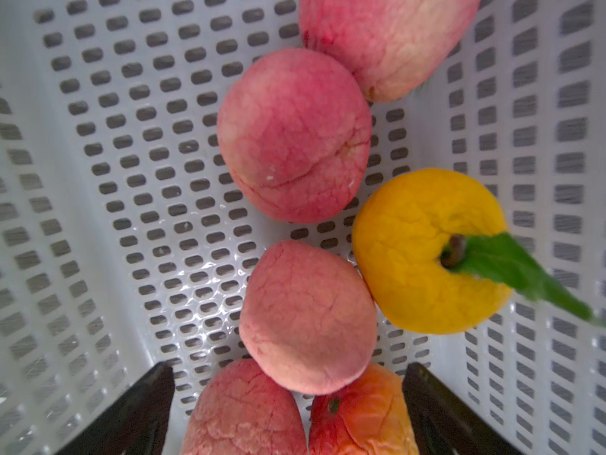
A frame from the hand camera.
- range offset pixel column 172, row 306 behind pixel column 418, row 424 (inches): 2.5
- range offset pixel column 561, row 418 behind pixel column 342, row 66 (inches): 1.1
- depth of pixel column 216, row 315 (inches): 6.0
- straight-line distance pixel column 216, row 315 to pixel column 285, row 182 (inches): 4.0
